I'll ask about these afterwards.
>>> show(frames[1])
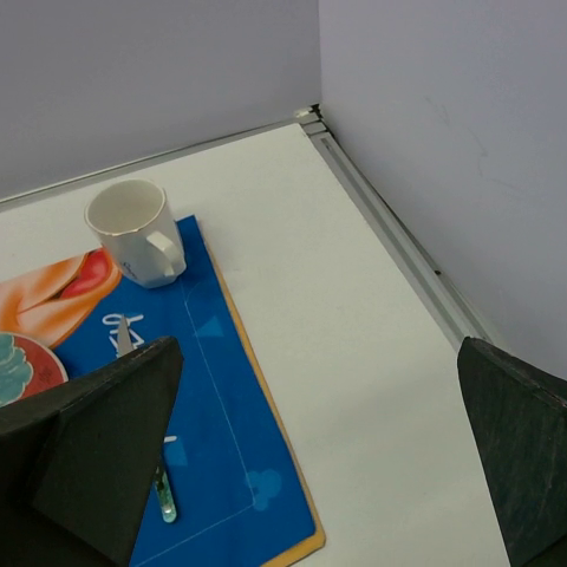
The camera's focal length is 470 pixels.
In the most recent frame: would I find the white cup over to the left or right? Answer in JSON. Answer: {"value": "left"}
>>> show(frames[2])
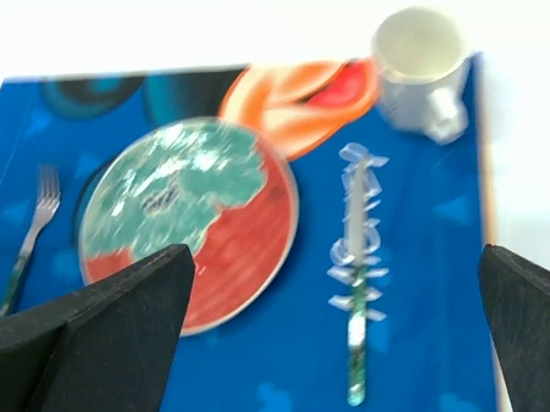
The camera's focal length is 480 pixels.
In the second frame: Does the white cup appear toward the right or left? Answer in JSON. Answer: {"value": "right"}
